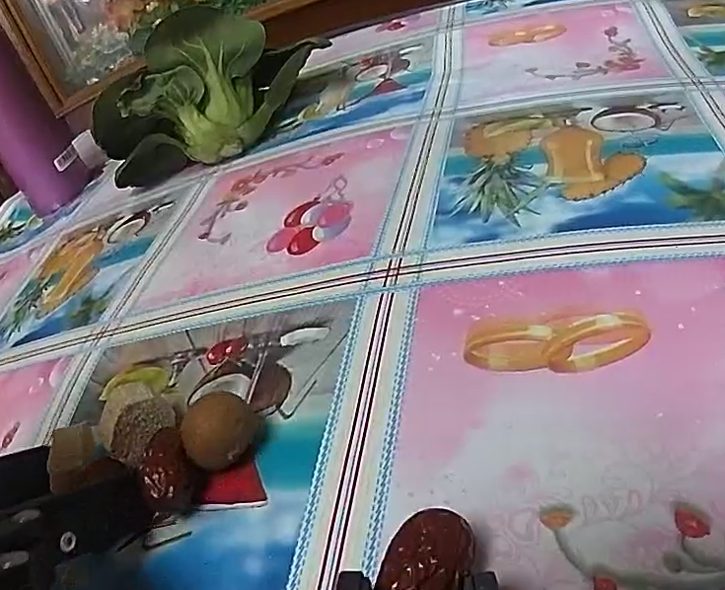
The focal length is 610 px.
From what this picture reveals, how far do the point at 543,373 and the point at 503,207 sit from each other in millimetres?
88

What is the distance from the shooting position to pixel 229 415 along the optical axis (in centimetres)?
16.8

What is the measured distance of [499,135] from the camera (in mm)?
280

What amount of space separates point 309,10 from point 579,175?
1039mm

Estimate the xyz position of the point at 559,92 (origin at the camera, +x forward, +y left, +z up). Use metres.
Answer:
(0.304, -0.102, 0.114)

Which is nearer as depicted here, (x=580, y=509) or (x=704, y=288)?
(x=580, y=509)

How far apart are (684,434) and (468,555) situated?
62mm

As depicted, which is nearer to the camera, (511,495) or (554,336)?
(511,495)

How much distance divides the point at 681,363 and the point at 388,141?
20.6 centimetres

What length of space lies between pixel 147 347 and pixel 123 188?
0.236 meters

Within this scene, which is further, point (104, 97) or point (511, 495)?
point (104, 97)

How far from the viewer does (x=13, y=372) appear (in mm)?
280

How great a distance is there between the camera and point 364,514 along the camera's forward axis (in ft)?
0.471

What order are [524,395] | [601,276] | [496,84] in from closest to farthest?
[524,395]
[601,276]
[496,84]

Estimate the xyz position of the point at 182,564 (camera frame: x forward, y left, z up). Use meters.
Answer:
(0.150, 0.051, -0.072)

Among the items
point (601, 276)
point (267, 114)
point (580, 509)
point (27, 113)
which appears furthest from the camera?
point (27, 113)

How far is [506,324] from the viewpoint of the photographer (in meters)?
0.178

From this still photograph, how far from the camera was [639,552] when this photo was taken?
0.110 meters

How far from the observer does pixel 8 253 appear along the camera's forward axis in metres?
0.460

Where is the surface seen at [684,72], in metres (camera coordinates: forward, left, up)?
(0.289, -0.171, 0.133)

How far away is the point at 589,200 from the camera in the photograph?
0.706ft

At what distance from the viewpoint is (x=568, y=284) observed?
0.182 metres

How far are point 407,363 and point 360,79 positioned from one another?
0.294 m
